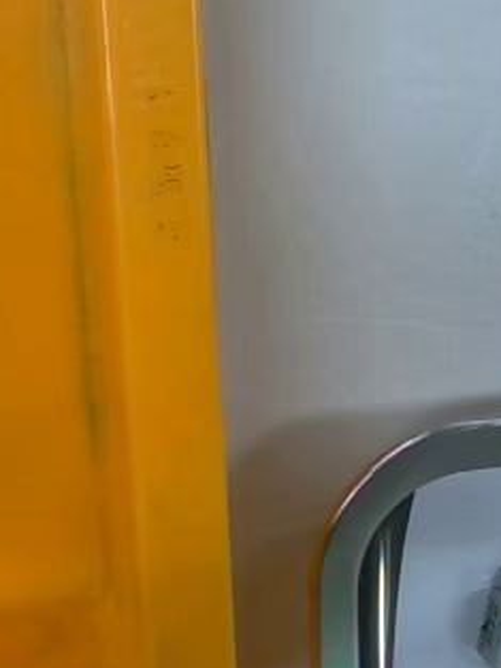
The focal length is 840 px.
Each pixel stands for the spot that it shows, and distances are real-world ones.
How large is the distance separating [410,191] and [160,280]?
0.319 ft

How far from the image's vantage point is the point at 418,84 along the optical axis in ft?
0.680

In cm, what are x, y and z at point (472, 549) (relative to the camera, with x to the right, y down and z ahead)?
(6.0, 5.9, 23.4)

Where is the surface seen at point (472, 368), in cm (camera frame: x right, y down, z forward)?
(5.7, 0.9, 22.6)

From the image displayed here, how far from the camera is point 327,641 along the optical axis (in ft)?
0.651

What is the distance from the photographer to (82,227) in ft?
0.638

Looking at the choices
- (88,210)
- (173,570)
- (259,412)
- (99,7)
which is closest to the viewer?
(99,7)

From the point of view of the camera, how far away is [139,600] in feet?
0.485

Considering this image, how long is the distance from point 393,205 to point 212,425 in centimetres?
9.4

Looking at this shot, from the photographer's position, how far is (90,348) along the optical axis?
20.1cm

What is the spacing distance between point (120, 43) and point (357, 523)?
4.69 inches

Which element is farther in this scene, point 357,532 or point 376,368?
point 376,368

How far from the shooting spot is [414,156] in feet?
0.692

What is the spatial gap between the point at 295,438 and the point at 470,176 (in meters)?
0.077

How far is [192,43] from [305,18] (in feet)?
0.255

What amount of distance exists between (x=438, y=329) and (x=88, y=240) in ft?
0.300

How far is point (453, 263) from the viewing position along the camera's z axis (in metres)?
0.219

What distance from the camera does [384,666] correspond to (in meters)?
0.235

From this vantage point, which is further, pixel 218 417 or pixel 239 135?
pixel 239 135

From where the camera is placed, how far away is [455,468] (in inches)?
7.73

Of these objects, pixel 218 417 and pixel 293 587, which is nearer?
pixel 218 417

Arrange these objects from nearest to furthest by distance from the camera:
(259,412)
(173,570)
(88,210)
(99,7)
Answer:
(99,7)
(173,570)
(88,210)
(259,412)

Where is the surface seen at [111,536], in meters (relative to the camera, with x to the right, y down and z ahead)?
(-0.036, 0.052, 0.211)
